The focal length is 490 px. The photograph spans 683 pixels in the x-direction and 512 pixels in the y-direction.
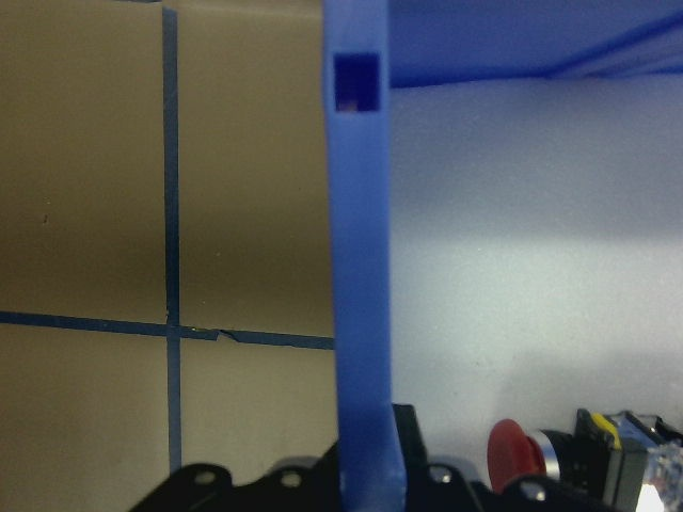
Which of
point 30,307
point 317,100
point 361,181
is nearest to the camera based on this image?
point 361,181

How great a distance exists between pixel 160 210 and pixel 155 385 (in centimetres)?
14.3

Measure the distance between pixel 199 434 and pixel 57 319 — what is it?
0.14 metres

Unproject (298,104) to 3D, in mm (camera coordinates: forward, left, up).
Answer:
(344, 33, 105)

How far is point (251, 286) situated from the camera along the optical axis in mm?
375

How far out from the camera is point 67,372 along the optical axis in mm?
397

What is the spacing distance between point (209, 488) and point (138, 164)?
11.85 inches

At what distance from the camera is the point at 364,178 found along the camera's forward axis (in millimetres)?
93

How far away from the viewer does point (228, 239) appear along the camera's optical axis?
1.205 ft

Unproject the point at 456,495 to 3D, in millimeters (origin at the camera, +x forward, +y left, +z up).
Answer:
(106, -24, -52)

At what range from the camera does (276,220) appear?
1.190 feet

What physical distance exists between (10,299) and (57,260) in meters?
0.05

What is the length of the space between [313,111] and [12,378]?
1.064ft

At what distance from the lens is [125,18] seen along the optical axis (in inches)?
13.20

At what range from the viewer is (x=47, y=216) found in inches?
14.51

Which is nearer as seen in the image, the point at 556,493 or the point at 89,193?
the point at 556,493

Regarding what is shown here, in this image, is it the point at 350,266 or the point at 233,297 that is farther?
the point at 233,297

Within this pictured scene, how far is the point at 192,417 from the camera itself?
40.2 cm

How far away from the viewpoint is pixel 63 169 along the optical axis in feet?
1.18

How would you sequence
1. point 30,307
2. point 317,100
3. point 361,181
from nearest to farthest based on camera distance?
point 361,181 < point 317,100 < point 30,307

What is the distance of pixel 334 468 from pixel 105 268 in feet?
1.05

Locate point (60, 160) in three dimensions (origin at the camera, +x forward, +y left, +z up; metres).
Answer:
(0.359, 0.208, 0.069)
